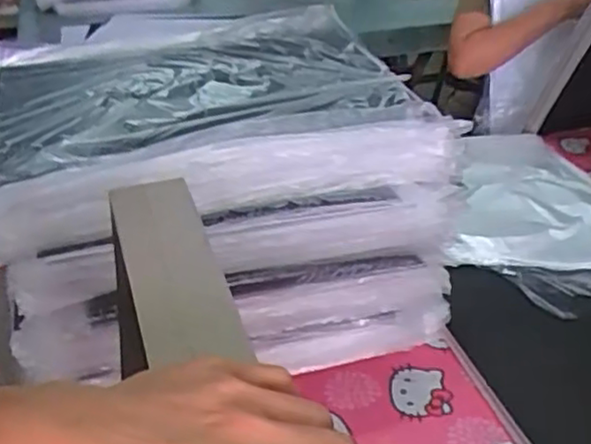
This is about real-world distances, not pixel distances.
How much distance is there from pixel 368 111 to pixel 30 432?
602 mm

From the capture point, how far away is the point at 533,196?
1240mm

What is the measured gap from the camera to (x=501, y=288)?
0.988 metres

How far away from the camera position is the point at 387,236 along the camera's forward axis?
0.745 m

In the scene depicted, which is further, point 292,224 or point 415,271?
point 415,271

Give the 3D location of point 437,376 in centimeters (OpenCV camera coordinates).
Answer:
(18.0, 19.5, 87.0)

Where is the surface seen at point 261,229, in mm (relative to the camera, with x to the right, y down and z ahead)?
(-35, 8, 700)

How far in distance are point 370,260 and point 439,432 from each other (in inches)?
8.59

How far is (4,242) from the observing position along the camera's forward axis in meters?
0.658

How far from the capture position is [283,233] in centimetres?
71.0

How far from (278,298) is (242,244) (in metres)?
0.082

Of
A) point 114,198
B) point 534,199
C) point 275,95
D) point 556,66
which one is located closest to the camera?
point 114,198

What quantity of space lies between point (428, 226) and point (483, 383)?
9.42 inches

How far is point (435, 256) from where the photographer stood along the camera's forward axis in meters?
0.800

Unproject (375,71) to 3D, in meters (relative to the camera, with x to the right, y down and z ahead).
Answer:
(0.108, -0.206, 0.953)

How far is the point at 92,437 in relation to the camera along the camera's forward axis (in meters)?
0.253

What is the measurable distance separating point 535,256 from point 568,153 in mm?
591

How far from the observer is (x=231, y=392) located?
0.273 m

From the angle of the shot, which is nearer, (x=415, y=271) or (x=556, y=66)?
(x=415, y=271)

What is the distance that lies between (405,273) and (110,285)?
32.9cm

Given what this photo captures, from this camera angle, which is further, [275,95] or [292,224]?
[275,95]

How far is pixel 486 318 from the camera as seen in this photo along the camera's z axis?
38.49 inches

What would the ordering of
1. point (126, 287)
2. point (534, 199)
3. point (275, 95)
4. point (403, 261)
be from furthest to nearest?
point (534, 199) > point (275, 95) > point (403, 261) > point (126, 287)
